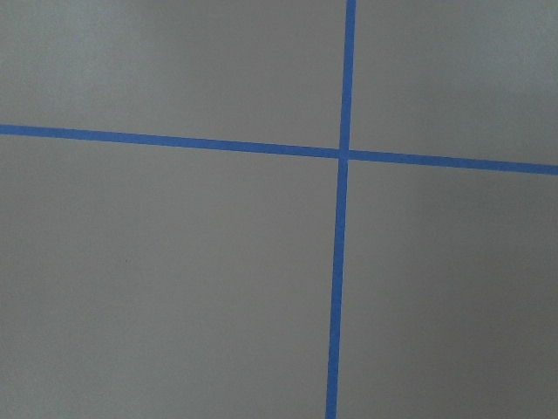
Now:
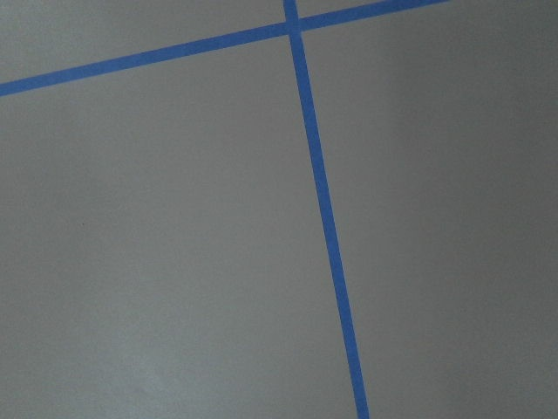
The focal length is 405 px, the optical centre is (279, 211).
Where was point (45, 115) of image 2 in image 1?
[127, 165]
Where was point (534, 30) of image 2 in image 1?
[523, 206]
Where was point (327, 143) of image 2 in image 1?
[349, 248]
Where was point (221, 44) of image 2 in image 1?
[284, 151]
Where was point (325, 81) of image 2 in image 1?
[358, 200]
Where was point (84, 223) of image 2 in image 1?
[126, 261]
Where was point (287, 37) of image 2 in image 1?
[337, 160]
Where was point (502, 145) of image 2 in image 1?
[488, 287]
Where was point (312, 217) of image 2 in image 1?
[322, 307]
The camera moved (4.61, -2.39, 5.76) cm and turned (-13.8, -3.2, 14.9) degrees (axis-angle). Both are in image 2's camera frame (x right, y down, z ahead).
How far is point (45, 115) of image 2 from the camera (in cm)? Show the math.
Same point in image 1: (127, 165)
Lens distortion: small
Without the rotation = (127, 165) rotated by (13.8, 3.2, -14.9) degrees = (126, 105)
Shift in x = 126 - 45 = 81 px
Pixels from centre = 126 - 279 = -153 px
Depth = (focal length × move right - pixels from centre × move ahead) / shift = (405 × 4.61 - (-153) × 5.76) / 81 = (1867.05 - (-881.28)) / 81 = 2748.33 / 81 = 33.9 cm
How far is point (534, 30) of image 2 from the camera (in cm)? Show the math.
Same point in image 1: (523, 206)
Lens distortion: small
Without the rotation = (523, 206) rotated by (13.8, 3.2, -14.9) degrees = (545, 32)
Shift in x = 545 - 534 = 11 px
Pixels from centre = 545 - 279 = 266 px
Depth = (focal length × move right - pixels from centre × move ahead) / shift = (405 × 4.61 - 266 × 5.76) / 11 = (1867.05 - 1532.16) / 11 = 334.89 / 11 = 30.4 cm
